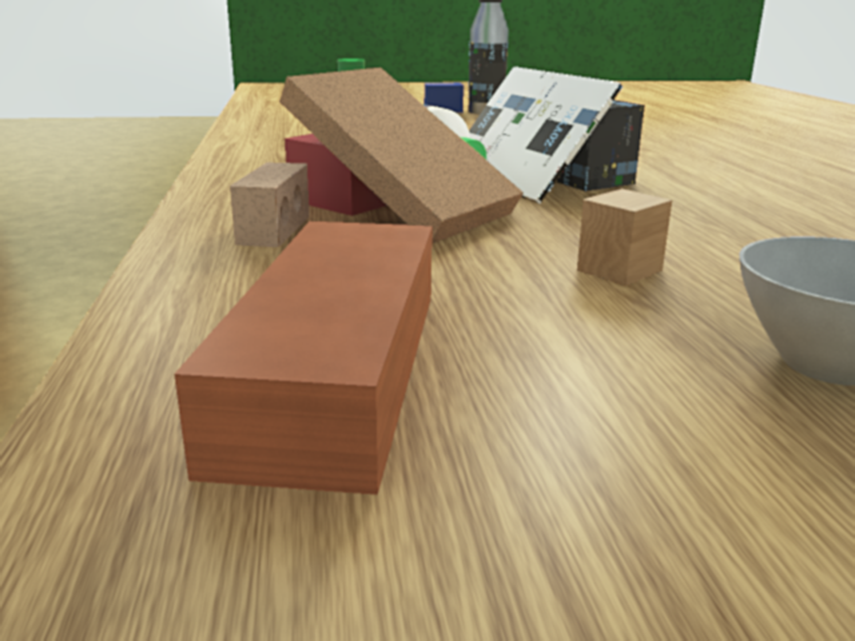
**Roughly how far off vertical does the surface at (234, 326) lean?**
90 deg

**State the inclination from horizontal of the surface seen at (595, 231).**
90 deg

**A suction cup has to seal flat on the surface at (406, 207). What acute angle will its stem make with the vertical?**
90 deg

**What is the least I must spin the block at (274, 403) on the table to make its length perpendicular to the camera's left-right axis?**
6 deg

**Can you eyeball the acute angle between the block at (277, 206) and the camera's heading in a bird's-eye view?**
7 deg

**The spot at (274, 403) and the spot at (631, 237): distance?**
25.1 cm

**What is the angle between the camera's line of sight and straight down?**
67 deg

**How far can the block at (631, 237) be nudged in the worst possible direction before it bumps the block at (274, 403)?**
9.9 cm

